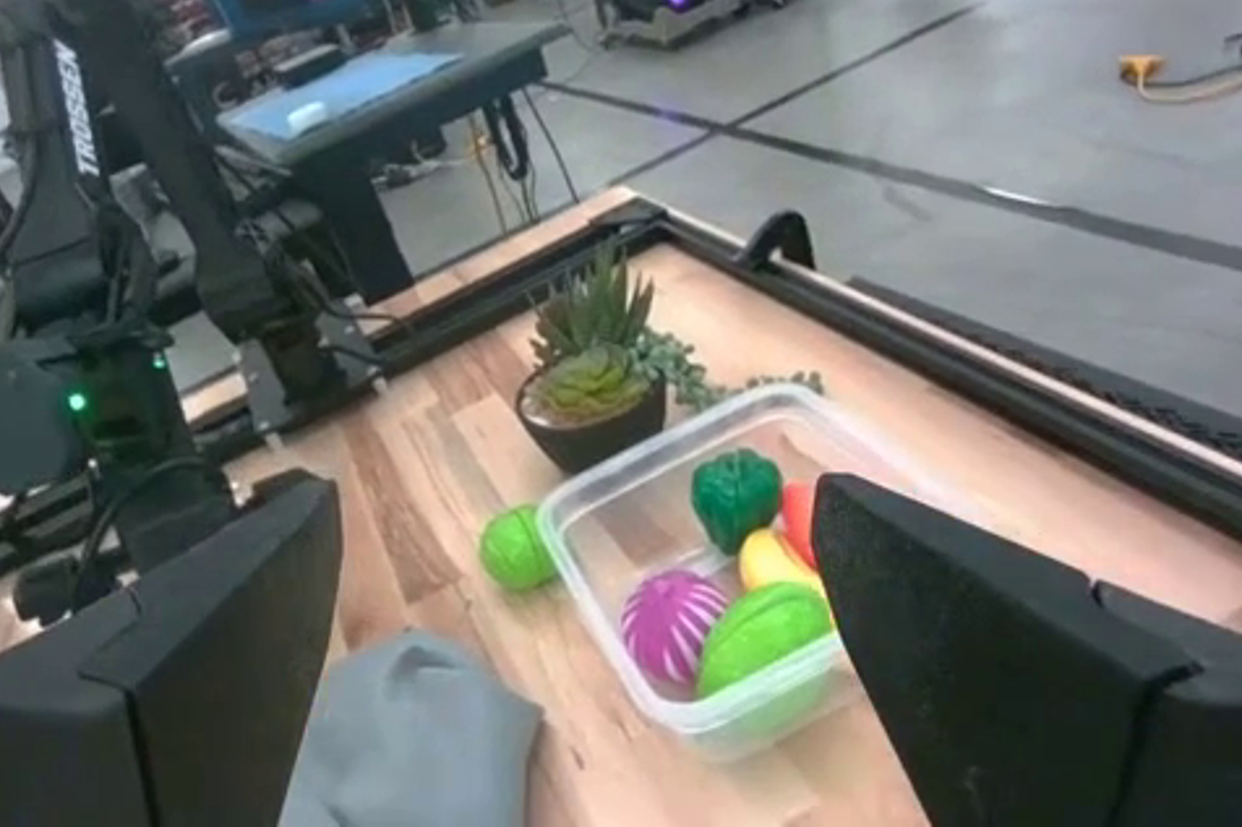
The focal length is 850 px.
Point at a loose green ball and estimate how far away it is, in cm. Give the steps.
Location: (515, 549)
Edges: (502, 512), (527, 592)
Span in pixels = √((527 − 502)² + (592 − 512)²) = 84 px
Real span ≈ 4.8 cm
Distance from the camera = focal length × real span / span in pixels = 850 × 4.8 / 84 = 48.6 cm
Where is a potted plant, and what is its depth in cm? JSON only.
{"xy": [593, 371], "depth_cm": 53.9}
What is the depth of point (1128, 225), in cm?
198.3
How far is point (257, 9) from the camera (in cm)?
124.3
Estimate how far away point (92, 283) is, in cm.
47.6
